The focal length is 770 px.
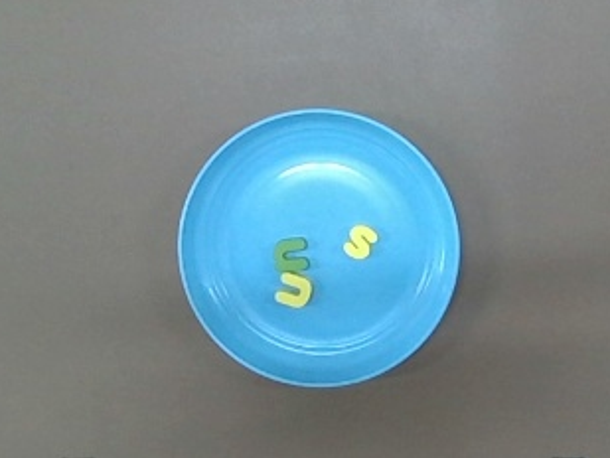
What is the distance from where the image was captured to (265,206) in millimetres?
560

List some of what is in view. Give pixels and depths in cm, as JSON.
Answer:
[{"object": "blue plate", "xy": [330, 168], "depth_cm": 55.1}]

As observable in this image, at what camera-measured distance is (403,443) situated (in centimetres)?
57.9

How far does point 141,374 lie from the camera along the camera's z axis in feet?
1.954

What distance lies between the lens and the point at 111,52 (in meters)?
0.564

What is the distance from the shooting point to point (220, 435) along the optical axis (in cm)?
59.5

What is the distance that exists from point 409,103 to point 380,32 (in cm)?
5.5

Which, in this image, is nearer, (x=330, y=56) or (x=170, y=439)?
(x=330, y=56)

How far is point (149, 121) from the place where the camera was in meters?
0.568

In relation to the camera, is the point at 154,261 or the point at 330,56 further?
the point at 154,261

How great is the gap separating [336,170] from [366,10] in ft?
0.382

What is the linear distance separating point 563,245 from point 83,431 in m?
0.387

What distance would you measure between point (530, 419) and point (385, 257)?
0.537 ft

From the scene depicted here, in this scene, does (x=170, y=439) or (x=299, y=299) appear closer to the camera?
(x=299, y=299)

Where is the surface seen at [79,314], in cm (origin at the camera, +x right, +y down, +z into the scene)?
(-16.7, 6.4, 59.5)

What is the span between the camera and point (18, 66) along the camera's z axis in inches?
22.58

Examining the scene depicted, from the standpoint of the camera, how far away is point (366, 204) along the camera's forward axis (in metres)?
0.551

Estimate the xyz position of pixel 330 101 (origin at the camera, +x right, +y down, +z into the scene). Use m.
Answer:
(0.019, -0.092, 0.550)
